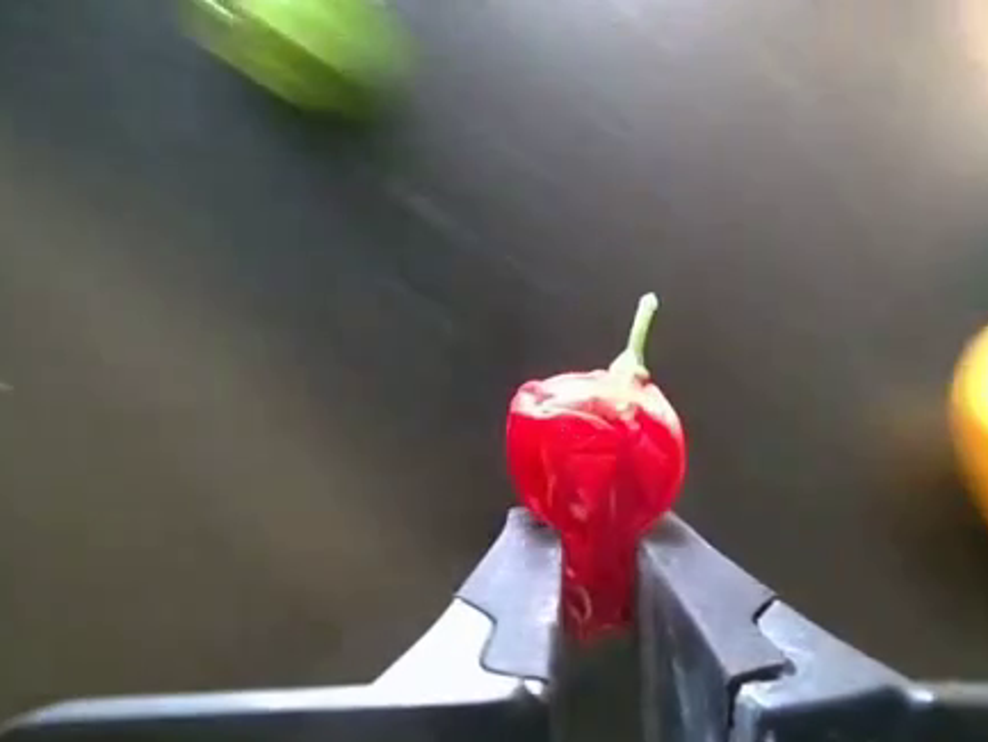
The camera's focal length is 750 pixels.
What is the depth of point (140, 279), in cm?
16.1
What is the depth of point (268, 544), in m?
0.148
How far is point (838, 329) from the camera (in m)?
0.166
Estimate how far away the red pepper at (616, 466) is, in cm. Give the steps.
Physical size ≈ 2.4 cm
Opposite edges: (515, 488), (685, 452)
Size in pixels = √((685 − 515)² + (488 − 452)²) = 174 px
Depth = focal length × physical size ÷ size in pixels = 750 × 2.4 ÷ 174 = 10.3 cm
